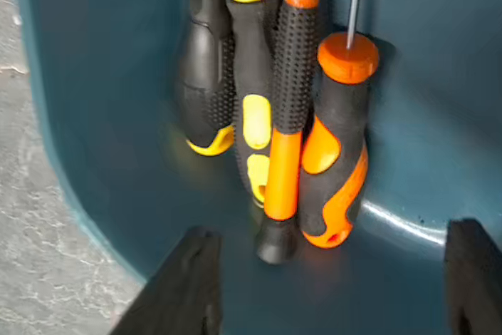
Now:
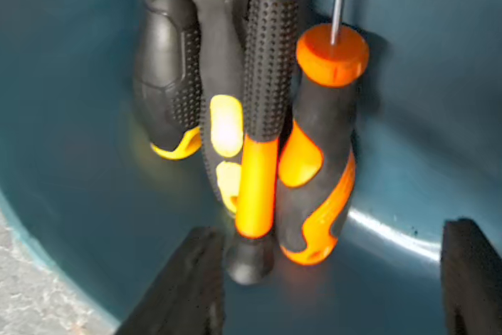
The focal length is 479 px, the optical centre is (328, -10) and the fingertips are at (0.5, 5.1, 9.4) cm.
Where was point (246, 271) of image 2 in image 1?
[274, 251]
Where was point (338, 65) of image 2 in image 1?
[353, 65]
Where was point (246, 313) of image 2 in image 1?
[272, 292]
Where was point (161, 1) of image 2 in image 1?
[202, 13]
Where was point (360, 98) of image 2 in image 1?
[372, 96]
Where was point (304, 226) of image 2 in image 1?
[324, 209]
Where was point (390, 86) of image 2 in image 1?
[398, 85]
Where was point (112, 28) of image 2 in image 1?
[157, 40]
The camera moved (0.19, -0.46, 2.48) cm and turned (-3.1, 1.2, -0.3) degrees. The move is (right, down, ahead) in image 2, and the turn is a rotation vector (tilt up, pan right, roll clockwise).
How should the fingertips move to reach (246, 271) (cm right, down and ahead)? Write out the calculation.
In image 1: (274, 251)
Lens distortion: small
Without the rotation = (274, 251) rotated by (3.1, -1.2, 0.3) degrees = (264, 219)
Disparity in y = 219 - 271 = -52 px
Pixels from centre = 219 - (-10) = 229 px
Depth = (focal length × move down - pixels from centre × move ahead) / disparity = (479 × (-0.46) - 229 × 2.48) / (-52) = (-220.34 - 567.92) / (-52) = -788.26 / (-52) = 15.2 cm
Right of the camera ≈ -2.6 cm
Down from the camera ≈ 8.3 cm
Offset = (right, down, depth) - fingertips = (-2.6, 8.3, 15.2) - (0.5, 5.1, 9.4) = (-3.1, 3.2, 5.8) cm
Between the fingers? no
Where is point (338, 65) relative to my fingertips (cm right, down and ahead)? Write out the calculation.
In image 1: (353, 65)
Lens distortion: small
Without the rotation = (353, 65) rotated by (3.1, -1.2, 0.3) degrees = (342, 39)
Disparity in y = 39 - 65 = -26 px
Pixels from centre = 39 - (-10) = 49 px
Depth = (focal length × move down - pixels from centre × move ahead) / disparity = (479 × (-0.46) - 49 × 2.48) / (-26) = (-220.34 - 121.52) / (-26) = -341.86 / (-26) = 13.1 cm
Right of the camera ≈ 0.3 cm
Down from the camera ≈ 1.9 cm
Offset = (right, down, depth) - fingertips = (0.3, 1.9, 13.1) - (0.5, 5.1, 9.4) = (-0.2, -3.2, 3.7) cm
Between the fingers? no
